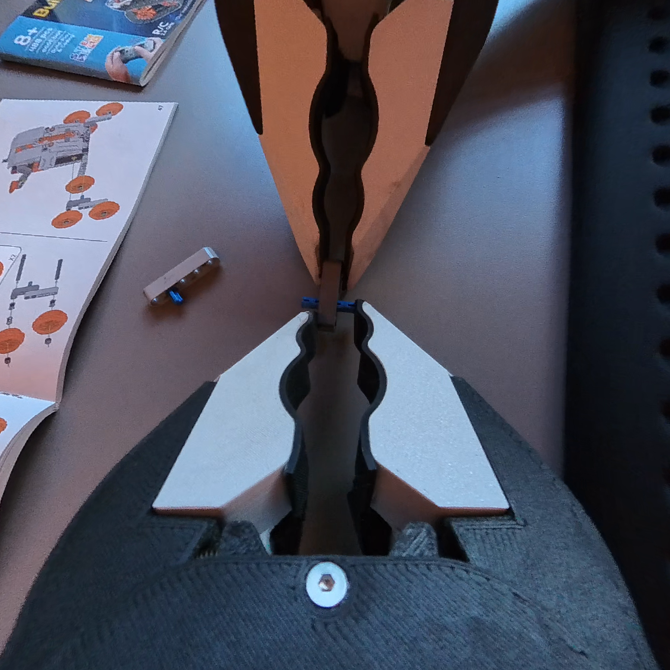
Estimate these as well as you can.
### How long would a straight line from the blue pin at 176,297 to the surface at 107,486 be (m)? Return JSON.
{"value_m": 0.113}

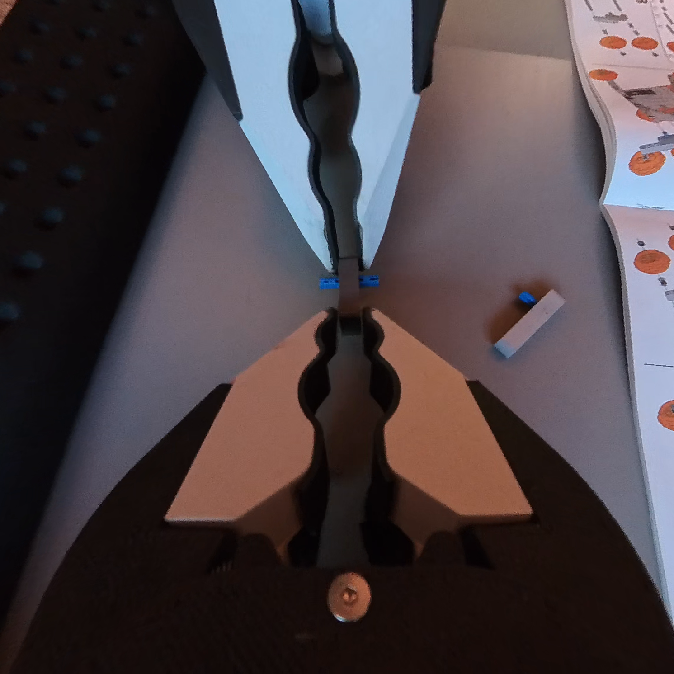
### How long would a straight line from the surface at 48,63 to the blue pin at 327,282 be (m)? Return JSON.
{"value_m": 0.173}

